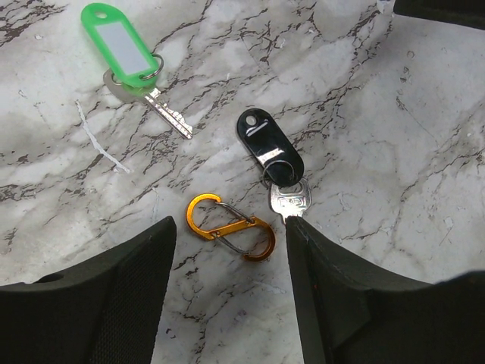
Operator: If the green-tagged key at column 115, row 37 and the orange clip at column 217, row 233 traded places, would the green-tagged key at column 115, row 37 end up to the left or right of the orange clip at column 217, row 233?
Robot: right
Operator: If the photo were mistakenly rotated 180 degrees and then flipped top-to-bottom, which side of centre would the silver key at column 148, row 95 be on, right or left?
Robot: right
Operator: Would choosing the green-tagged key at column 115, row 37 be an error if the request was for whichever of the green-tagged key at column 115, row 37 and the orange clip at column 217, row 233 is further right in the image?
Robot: yes
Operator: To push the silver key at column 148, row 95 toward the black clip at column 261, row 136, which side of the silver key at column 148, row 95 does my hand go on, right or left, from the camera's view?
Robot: left
